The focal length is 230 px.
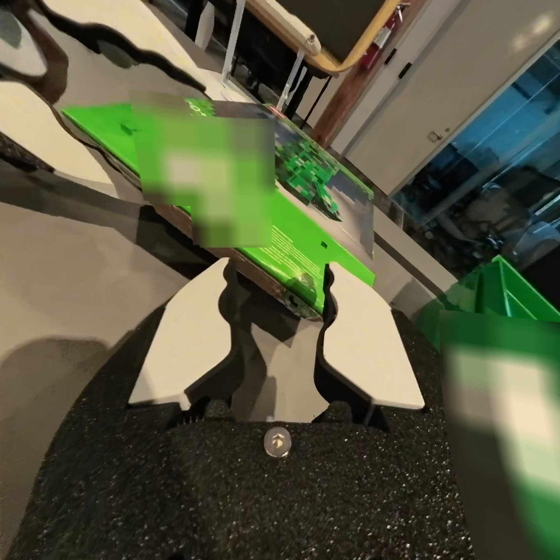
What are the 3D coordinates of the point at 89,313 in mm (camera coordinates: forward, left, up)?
(154, 125, -22)

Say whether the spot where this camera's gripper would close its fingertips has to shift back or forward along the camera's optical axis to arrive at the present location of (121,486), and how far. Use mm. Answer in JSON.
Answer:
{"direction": "back", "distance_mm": 100}

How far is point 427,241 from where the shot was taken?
2.977m

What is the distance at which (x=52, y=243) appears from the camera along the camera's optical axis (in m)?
0.166

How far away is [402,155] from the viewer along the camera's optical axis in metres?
3.256

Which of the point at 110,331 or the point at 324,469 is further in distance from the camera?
the point at 110,331

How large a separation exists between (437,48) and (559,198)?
3.355 m

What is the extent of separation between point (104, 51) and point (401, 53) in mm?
3824

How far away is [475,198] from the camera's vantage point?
315.2 cm

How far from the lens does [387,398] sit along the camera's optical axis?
6.2cm

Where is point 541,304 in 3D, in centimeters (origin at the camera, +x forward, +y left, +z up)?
(34.1, -38.0, -3.5)

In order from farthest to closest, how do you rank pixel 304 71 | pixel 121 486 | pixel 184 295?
pixel 304 71 > pixel 184 295 > pixel 121 486

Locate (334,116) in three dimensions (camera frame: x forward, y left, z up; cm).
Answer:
(219.5, -50.5, 152.7)

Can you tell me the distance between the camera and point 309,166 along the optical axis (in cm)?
28.9

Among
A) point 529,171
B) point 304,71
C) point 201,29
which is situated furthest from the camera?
point 529,171

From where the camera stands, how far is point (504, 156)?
2.945 meters

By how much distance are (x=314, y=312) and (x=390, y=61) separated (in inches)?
153.25

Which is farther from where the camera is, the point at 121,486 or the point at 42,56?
the point at 42,56

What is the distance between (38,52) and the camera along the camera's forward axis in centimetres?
13.2

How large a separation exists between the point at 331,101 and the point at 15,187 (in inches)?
102.63

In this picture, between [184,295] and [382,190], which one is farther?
[382,190]

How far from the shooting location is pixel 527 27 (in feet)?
7.571

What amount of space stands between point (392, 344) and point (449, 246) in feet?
11.328

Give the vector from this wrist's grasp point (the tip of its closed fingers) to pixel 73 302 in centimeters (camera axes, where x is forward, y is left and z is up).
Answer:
(1.0, 13.5, -2.5)

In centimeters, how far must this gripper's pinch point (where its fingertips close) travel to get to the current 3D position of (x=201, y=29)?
281.6

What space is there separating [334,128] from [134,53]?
2.586 m

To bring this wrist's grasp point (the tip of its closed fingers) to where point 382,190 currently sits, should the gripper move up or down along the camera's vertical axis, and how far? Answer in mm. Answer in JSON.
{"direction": "up", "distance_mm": 1356}
